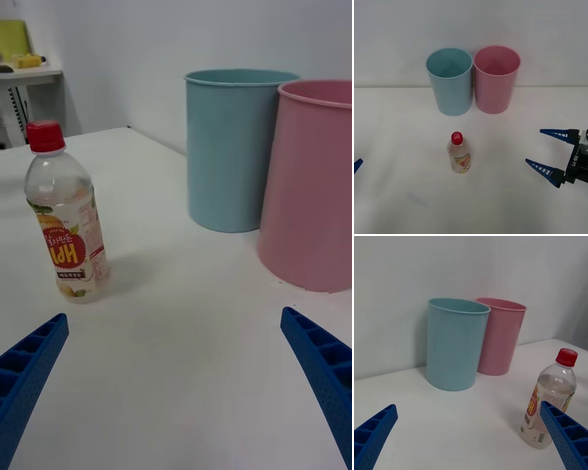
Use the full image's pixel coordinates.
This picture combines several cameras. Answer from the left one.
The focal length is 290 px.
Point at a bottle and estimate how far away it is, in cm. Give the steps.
Position in the image: (66, 218)
Edge pixels: (34, 122), (95, 290)
Size in pixels = sqrt((95 - 34)**2 + (290 - 122)**2) = 179 px
Physical size ~ 19.5 cm
Distance = focal length * physical size / size in pixels = 290 * 19.5 / 179 = 31.6 cm
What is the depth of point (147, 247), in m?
0.45
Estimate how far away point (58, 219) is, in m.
0.29
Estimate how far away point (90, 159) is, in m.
0.76
